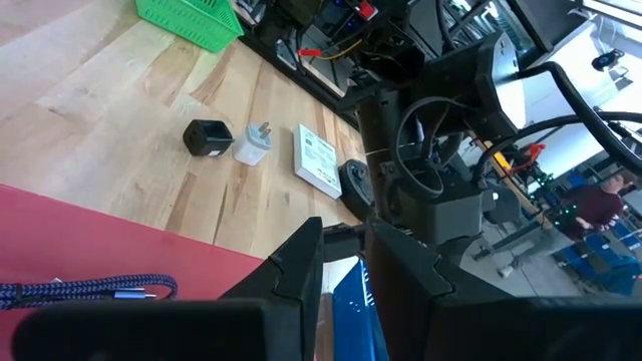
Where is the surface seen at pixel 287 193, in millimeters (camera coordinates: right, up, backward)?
(-43, -21, -432)

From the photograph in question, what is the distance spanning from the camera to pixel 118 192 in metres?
0.267

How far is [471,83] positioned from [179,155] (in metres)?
0.278

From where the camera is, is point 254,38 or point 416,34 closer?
point 416,34

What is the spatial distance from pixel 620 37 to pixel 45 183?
5304 millimetres

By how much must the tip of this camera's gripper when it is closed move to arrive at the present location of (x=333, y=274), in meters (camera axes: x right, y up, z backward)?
(0.006, -0.097, -0.282)

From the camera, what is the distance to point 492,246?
3.313 m

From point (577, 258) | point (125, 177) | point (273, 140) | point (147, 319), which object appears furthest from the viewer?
point (577, 258)

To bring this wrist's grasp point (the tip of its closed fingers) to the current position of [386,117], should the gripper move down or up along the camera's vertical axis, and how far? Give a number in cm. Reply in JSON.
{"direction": "up", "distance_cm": 6.8}

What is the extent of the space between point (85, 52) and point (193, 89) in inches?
4.73

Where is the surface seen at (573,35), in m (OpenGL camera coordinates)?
(3.037, 1.695, -3.888)

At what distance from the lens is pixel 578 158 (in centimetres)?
366.1

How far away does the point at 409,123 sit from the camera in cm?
27.1

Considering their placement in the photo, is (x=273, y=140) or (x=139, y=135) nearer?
(x=139, y=135)

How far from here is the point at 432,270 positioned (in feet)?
0.230

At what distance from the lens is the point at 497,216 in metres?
0.284

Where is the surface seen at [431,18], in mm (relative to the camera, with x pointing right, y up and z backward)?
(106, 150, -309)

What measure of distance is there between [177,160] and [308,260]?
0.974 feet

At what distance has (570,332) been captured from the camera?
35mm

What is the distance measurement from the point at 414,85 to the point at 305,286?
23.2 cm

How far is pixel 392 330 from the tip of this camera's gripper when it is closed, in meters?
0.034

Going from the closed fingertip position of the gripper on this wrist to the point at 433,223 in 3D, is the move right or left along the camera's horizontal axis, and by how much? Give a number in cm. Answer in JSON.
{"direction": "right", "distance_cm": 7.1}

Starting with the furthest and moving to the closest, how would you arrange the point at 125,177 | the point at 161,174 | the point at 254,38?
the point at 254,38, the point at 161,174, the point at 125,177

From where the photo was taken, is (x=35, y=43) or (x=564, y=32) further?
(x=564, y=32)

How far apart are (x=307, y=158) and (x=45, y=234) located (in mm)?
342

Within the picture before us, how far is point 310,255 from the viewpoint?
0.253ft

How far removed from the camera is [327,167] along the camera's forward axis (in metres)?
0.515
